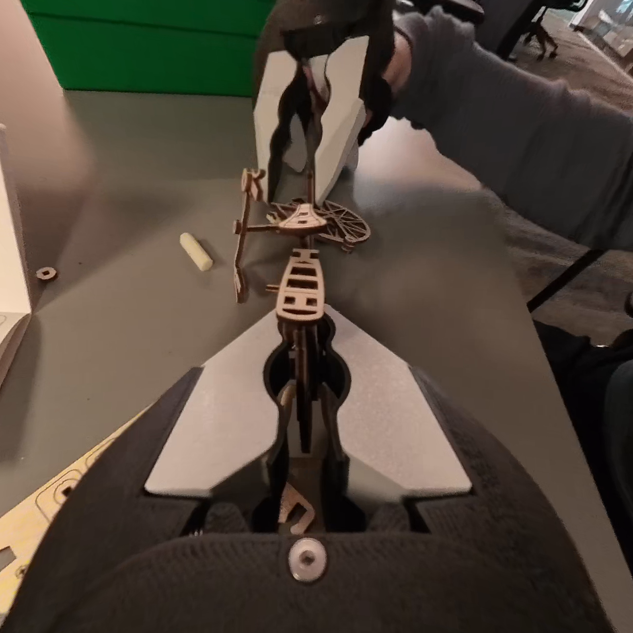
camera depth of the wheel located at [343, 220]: 259mm.
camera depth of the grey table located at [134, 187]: 242mm.
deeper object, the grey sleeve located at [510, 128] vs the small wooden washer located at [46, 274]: The grey sleeve.
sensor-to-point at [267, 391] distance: 85mm.
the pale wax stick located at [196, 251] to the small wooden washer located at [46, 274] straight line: 82mm.
